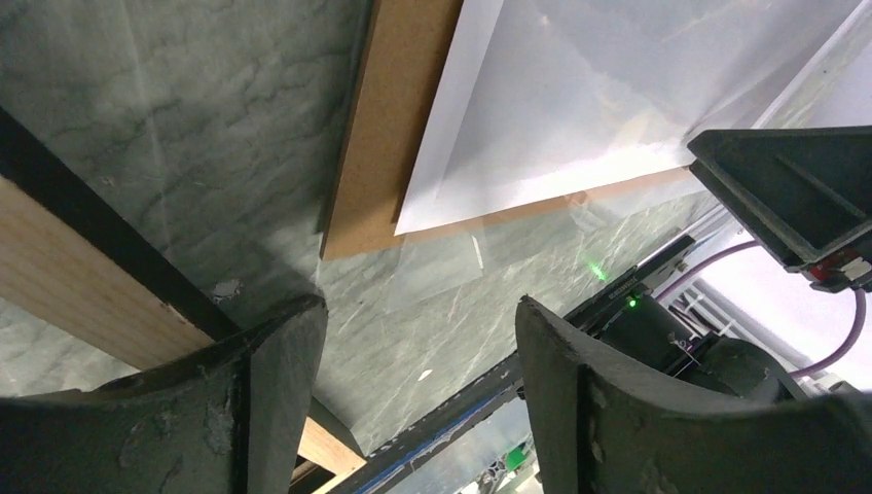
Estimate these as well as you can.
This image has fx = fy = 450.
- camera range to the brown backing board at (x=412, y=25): 9.4 cm
